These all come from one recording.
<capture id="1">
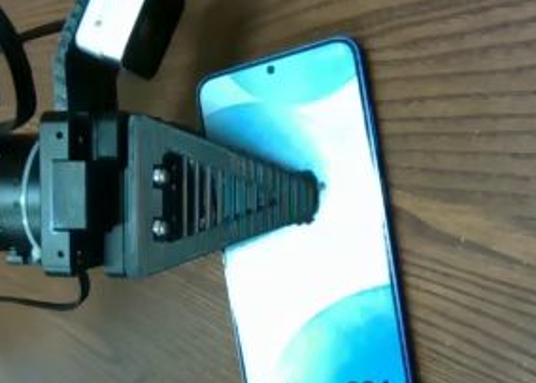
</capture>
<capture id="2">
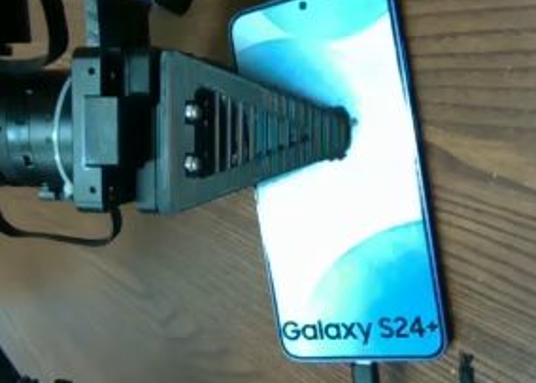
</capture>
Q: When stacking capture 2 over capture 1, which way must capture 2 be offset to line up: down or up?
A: down
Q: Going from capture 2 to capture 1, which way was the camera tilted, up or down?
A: up
